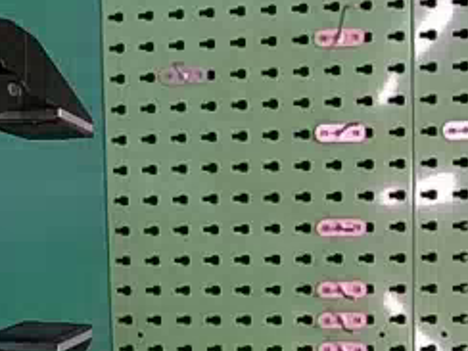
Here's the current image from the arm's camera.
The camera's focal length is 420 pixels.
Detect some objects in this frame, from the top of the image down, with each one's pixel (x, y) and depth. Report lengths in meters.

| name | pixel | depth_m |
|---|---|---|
| pink hook plate | [327, 37] | 0.660 |
| pink hook plate | [179, 73] | 0.677 |
| pink hook plate | [328, 133] | 0.667 |
| pink hook plate | [328, 227] | 0.675 |
| pink hook plate | [344, 288] | 0.676 |
| pink hook plate | [328, 321] | 0.680 |

